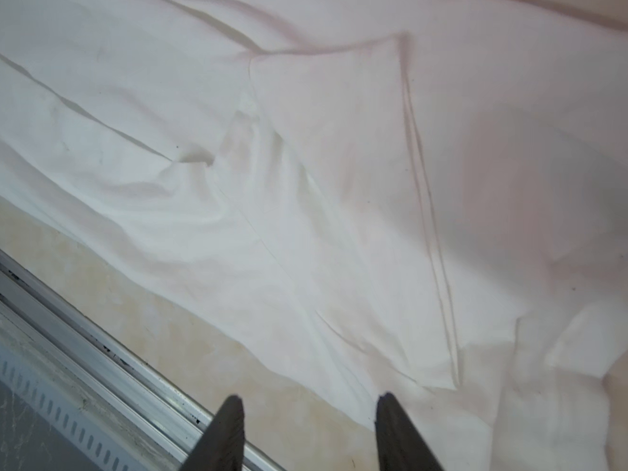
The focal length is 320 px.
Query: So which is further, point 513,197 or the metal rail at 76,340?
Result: The metal rail at 76,340.
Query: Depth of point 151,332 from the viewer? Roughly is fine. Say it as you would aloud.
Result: Two hundred seventy millimetres.
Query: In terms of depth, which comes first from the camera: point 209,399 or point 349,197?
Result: Point 349,197.
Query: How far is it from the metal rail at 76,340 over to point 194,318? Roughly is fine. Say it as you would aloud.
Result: One hundred thirty-five millimetres.
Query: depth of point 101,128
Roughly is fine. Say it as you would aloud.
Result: Two hundred forty-seven millimetres.
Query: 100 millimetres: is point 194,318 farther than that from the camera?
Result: Yes.
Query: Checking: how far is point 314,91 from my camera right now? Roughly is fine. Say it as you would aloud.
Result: One hundred ninety-seven millimetres.
